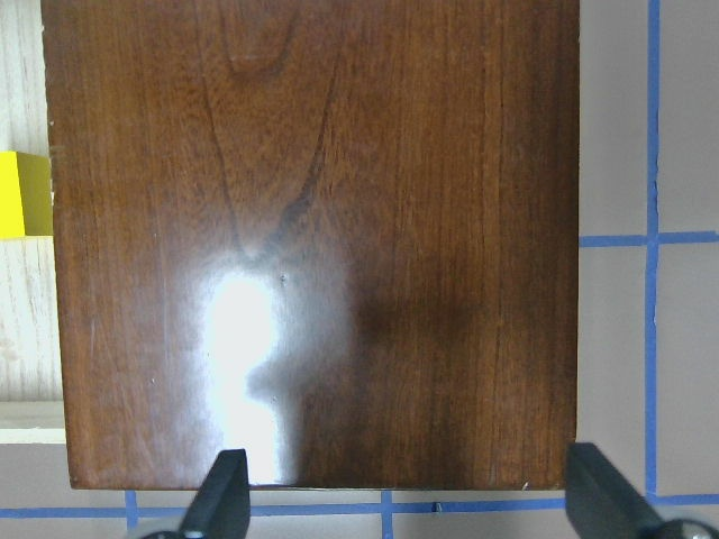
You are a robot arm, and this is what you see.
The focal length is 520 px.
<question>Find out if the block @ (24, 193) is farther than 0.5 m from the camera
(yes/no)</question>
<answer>No</answer>
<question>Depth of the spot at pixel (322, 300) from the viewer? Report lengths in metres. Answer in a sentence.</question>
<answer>The spot at pixel (322, 300) sits about 0.258 m away.</answer>
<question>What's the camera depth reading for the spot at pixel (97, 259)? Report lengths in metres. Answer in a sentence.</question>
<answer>The depth is 0.260 m.</answer>
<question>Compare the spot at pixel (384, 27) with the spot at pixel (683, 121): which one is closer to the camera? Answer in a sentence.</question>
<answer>The spot at pixel (384, 27) is the nearer one.</answer>
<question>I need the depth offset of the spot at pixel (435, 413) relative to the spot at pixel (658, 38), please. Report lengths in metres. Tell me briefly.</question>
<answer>Roughly -0.188 m.</answer>
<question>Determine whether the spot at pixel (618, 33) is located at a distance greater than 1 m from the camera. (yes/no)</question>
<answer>No</answer>
